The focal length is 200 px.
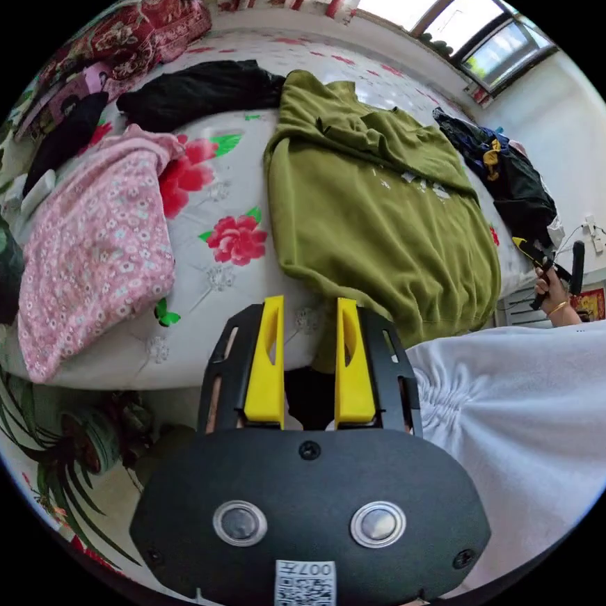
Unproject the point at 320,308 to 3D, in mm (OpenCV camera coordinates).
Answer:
(29, 9, 325)

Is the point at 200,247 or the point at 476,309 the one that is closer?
the point at 200,247

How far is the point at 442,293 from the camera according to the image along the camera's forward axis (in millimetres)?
369

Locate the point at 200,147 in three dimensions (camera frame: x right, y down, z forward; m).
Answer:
(-0.238, -0.347, 0.321)

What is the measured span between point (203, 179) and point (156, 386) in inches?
15.45

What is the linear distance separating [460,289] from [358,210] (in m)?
0.33

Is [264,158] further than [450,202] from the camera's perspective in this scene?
No

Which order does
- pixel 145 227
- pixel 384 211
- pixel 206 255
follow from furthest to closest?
pixel 384 211, pixel 206 255, pixel 145 227

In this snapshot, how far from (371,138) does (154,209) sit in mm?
505

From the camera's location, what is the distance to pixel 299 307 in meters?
0.32

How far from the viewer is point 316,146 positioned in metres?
0.37

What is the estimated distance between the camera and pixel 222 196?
0.32 meters

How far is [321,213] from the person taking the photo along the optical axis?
1.145 ft

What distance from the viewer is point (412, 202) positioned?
16.54 inches

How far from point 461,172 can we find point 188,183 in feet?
2.88

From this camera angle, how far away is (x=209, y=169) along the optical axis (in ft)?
1.05

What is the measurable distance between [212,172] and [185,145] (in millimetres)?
130

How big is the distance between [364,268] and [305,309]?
0.12m

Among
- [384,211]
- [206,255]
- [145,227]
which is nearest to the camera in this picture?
[145,227]

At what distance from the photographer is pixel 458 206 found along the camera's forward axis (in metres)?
0.47

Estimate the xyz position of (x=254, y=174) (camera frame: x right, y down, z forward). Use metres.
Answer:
(-0.103, -0.262, 0.343)

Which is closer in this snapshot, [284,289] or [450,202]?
[284,289]

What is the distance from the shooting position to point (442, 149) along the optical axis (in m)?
0.48
